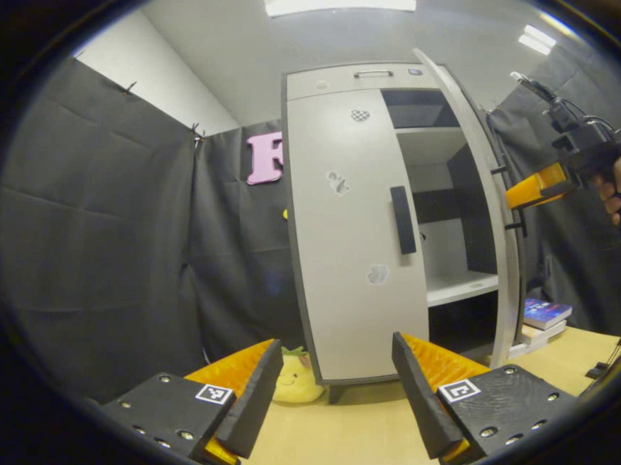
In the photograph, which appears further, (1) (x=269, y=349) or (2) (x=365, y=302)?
(2) (x=365, y=302)

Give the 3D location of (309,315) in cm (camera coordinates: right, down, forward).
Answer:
(-0.5, 21.2, 48.3)

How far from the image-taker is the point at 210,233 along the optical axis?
3.600 ft

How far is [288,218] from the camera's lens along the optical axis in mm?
508

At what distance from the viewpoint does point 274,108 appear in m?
2.396

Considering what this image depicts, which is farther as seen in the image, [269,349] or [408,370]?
[269,349]

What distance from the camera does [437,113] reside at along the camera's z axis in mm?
604

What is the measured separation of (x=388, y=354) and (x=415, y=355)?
0.436 m

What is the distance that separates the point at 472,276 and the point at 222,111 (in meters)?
2.774

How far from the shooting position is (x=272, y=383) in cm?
11.4

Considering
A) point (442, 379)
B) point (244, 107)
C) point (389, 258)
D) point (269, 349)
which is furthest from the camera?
point (244, 107)

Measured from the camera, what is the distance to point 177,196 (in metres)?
1.027

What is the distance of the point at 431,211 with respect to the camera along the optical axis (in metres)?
0.710

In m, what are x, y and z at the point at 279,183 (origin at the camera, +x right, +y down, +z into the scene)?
(-0.161, -0.281, 1.120)

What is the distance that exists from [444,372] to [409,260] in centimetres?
39.2

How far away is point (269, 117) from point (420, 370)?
3.099 m

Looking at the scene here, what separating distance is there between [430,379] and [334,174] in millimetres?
479

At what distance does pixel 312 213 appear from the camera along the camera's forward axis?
0.497 metres

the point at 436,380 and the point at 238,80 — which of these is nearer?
the point at 436,380

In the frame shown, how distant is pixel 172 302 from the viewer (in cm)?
85.0

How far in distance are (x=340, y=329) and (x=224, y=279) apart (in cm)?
77.8

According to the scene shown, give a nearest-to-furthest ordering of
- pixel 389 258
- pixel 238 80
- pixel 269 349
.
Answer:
pixel 269 349 < pixel 389 258 < pixel 238 80

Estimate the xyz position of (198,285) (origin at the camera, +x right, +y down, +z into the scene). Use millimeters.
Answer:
(-588, 315, 1060)
